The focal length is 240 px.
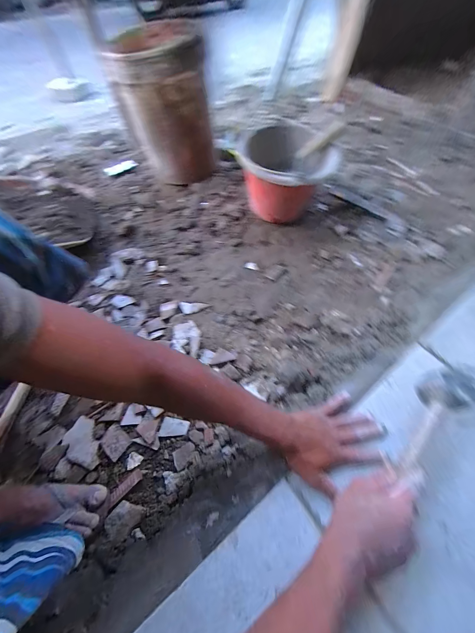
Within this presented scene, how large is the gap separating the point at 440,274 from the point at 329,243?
32.6 centimetres

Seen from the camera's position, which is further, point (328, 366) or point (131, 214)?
point (131, 214)

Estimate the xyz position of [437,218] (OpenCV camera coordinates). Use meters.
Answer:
(0.694, -0.342, 0.824)

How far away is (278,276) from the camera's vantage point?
71.0 centimetres

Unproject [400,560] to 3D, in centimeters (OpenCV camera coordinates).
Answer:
(18.6, 27.8, 27.1)

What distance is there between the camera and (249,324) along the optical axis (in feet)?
2.07

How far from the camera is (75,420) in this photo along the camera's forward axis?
0.54 m

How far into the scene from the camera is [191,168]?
0.94 meters

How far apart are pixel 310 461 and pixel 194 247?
675 mm

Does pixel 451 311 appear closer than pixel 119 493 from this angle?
No

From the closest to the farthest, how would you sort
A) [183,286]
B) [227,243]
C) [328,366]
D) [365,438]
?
[365,438] < [328,366] < [183,286] < [227,243]

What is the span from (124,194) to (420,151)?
1309 mm

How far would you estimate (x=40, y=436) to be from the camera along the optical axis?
0.52 m

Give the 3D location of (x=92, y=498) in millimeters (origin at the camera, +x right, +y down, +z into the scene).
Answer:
(-268, 336, 439)

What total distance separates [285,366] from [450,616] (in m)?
0.41

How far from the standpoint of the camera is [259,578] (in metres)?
0.34

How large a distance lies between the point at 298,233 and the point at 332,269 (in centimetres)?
17.5

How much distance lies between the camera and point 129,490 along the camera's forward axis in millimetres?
455

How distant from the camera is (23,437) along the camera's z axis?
0.52 m

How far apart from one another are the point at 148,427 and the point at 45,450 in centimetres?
22.3

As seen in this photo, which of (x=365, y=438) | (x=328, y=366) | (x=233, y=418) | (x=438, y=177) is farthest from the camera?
(x=438, y=177)

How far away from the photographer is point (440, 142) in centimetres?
105.5

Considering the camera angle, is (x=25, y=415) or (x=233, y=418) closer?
(x=233, y=418)
